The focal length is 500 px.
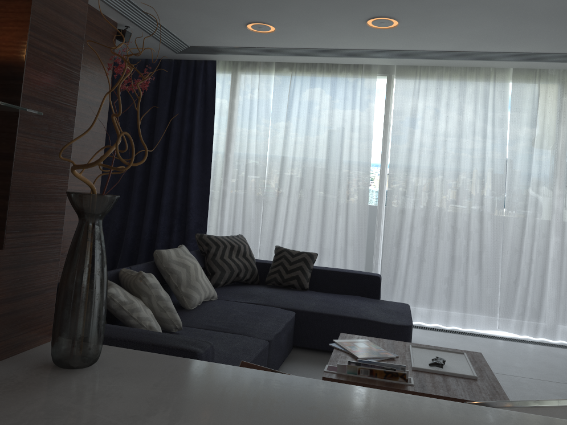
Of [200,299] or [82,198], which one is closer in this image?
[200,299]

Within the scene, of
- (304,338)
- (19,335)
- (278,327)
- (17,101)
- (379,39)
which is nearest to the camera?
(17,101)

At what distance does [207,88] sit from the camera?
5.46 meters

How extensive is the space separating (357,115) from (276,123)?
2.82 ft

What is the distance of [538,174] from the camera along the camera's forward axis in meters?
4.77

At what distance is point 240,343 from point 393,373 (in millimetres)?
880

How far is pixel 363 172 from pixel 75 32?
4.28 meters

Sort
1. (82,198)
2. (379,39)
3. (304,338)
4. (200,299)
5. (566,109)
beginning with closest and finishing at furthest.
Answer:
1. (200,299)
2. (304,338)
3. (379,39)
4. (566,109)
5. (82,198)

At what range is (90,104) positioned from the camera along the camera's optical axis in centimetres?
415

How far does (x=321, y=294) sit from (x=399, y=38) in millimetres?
2275

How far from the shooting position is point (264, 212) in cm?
540

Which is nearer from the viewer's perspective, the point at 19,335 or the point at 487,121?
the point at 19,335

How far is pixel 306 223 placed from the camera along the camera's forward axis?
17.5 feet

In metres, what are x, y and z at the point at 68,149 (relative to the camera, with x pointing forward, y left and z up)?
(1.13, 0.49, 0.14)

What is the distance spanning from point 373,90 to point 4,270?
4.62 meters

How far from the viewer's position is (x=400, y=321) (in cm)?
376

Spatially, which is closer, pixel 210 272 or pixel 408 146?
pixel 210 272

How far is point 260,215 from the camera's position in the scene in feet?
17.8

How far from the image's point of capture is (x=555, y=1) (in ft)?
10.5

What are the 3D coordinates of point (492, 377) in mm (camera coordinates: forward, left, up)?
(2505, -1007, -795)

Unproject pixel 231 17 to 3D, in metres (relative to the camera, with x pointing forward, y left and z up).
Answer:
(4.01, 0.43, 1.59)

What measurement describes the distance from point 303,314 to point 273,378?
9.20 ft

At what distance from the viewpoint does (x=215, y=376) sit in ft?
3.39
